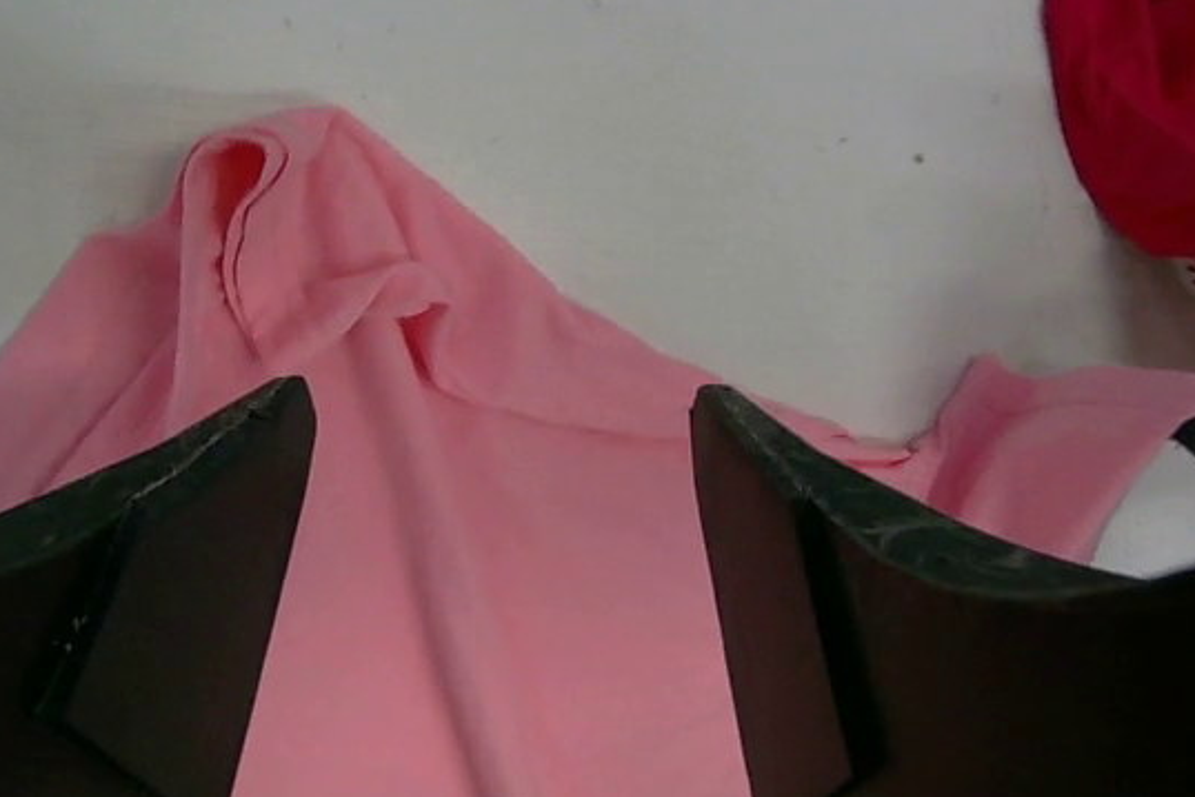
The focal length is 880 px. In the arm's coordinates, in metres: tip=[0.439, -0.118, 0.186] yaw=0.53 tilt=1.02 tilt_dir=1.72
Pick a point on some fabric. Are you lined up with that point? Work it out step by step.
Fabric: at (498, 656)
Where the gripper would land if it went straight down: (271, 365)
Gap right in the image ≈ 0.091 m
Gap up in the image ≈ -0.116 m
Image right, in the arm's axes = (cos(yaw), sin(yaw)) = (cos(0.53), sin(0.53)) = (0.863, 0.506)
Image up, in the arm's axes = (-sin(yaw), cos(yaw)) = (-0.506, 0.863)
Move = gap right * image right + gap up * image up = 0.091 * (0.863, 0.506) + (-0.116) * (-0.506, 0.863) = (0.137, -0.054) m
Goal = tip + move = (0.439, -0.118) + (0.137, -0.054) = (0.576, -0.172) m
Length of the move = sqrt(0.137^2 + (-0.054)^2) = 0.147 m
Lined up (within 0.02 m)? 0.147 >= 0.02, so no
